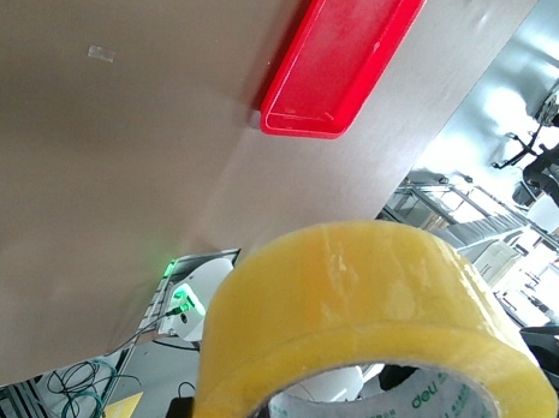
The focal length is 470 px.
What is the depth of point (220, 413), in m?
0.127
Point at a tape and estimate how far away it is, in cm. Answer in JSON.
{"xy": [336, 296], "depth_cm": 11.7}
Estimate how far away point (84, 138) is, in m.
0.598
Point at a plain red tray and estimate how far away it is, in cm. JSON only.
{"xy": [368, 1], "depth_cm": 77.4}
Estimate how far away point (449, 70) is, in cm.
113.5
